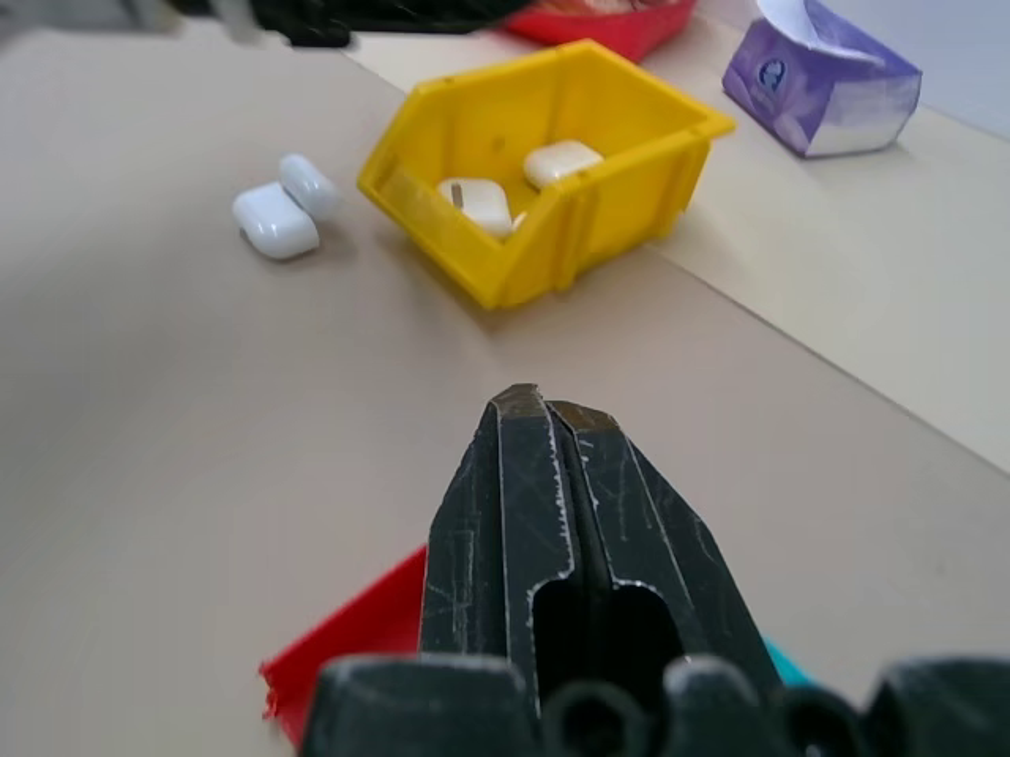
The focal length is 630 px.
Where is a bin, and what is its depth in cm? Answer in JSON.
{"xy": [592, 197], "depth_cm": 29.2}
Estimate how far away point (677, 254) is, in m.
0.372
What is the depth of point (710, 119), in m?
0.340
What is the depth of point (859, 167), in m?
0.476
